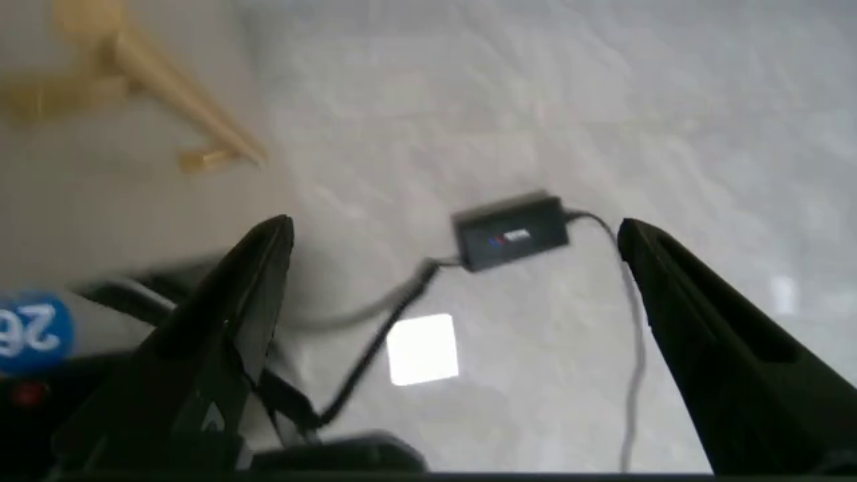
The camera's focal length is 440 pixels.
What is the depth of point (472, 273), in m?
0.87
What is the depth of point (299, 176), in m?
0.80
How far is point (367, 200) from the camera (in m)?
0.83
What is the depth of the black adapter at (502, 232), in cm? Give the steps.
Actual span ≈ 21.5 cm
Opposite edges: (458, 245), (564, 215)
Apparent span = sqrt((564 - 458)^2 + (245 - 215)^2) = 110 px
Distance = focal length * actual span / apparent span = 440 * 21.5 / 110 = 86.0 cm
